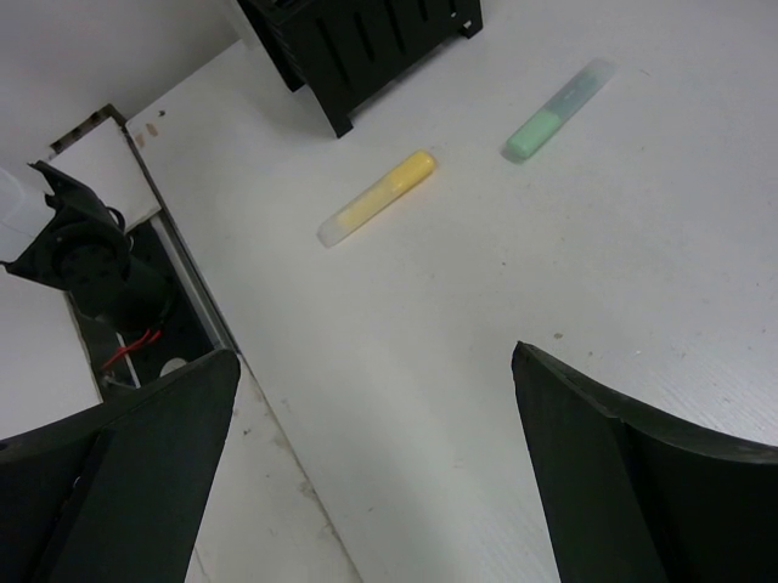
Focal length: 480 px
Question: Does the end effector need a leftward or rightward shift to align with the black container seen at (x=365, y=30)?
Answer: Left

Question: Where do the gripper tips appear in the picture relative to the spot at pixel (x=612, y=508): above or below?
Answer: Above

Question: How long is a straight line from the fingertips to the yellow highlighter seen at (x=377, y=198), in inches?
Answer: Roughly 11.4 in

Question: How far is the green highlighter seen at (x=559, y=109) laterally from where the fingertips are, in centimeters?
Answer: Right 14.9 cm

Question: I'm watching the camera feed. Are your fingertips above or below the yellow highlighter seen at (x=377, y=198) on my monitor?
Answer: Below

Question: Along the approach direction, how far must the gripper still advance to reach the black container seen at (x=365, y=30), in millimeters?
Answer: Roughly 356 mm

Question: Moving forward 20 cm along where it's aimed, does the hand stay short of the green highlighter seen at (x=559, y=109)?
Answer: Yep

